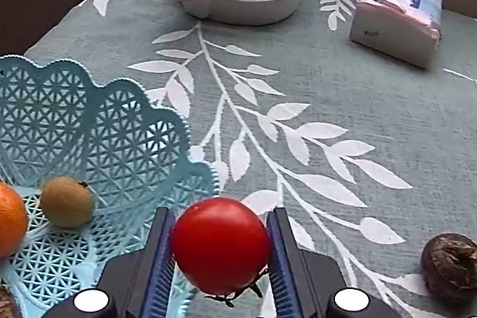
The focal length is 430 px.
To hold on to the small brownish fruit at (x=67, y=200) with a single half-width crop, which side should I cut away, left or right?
right
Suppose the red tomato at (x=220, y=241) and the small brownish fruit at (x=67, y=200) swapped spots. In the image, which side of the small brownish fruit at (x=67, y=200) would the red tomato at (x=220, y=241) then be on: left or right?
left
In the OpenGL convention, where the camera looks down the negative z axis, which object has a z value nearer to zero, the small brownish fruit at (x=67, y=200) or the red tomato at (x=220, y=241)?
the red tomato
